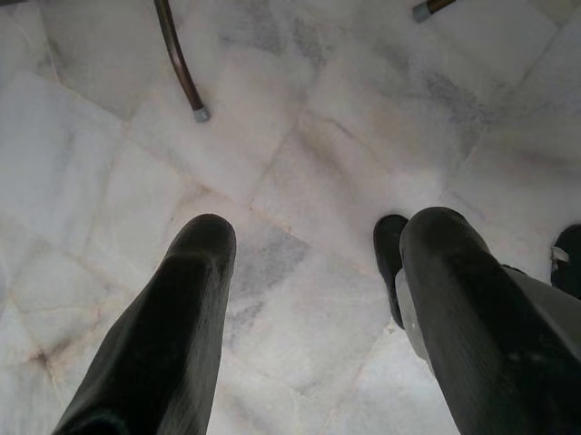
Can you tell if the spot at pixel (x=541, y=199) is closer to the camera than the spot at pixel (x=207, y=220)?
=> No
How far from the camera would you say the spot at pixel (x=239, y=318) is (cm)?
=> Around 64.0 cm
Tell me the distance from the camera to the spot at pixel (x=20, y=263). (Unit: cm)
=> Around 69.9 cm
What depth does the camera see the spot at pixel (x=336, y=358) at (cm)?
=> Around 61.6 cm
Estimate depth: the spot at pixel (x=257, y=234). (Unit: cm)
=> Around 62.3 cm
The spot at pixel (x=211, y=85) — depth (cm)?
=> Around 62.5 cm
